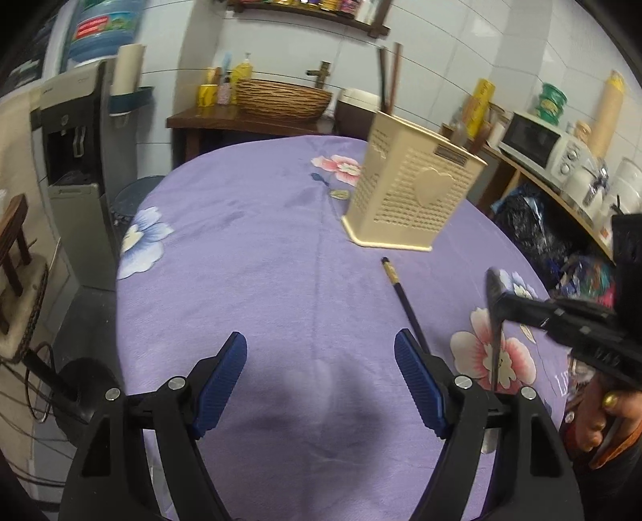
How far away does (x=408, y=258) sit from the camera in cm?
30.5

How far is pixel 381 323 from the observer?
0.713ft

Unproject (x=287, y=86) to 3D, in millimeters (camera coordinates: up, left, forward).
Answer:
(597, 113, 638)

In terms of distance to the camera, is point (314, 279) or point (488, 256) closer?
point (314, 279)

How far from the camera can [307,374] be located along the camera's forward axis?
165 mm

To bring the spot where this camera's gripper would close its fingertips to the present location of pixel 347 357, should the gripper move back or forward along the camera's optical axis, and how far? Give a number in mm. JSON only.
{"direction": "forward", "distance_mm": 53}

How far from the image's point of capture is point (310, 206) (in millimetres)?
329

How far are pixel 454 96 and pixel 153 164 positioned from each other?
5.146ft

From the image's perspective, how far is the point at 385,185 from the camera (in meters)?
0.24

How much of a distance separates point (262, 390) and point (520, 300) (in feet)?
0.61

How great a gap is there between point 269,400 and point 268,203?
0.790ft

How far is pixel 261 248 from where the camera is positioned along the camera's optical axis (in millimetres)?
245

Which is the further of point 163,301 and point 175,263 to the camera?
point 175,263

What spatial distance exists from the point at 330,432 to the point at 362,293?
135 mm

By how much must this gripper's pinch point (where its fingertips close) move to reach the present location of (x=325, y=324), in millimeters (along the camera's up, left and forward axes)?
(-11, -3, 71)

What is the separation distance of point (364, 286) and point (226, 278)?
13.4 cm

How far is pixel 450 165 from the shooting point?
0.23 meters

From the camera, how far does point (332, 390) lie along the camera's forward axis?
0.527ft

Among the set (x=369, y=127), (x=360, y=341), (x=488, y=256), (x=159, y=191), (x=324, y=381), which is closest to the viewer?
(x=324, y=381)

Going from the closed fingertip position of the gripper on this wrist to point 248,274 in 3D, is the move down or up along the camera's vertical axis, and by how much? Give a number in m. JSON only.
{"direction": "up", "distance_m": 0.030}

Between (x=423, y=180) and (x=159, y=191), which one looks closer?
(x=423, y=180)

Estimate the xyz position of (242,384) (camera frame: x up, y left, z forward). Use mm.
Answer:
(-78, 54, 147)

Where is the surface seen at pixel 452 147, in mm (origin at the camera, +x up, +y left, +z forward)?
(130, -139, 213)

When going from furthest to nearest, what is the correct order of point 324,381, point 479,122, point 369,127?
1. point 479,122
2. point 369,127
3. point 324,381

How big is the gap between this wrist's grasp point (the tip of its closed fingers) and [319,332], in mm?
66

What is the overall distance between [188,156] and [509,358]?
1.03 m

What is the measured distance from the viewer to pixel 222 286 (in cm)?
19.8
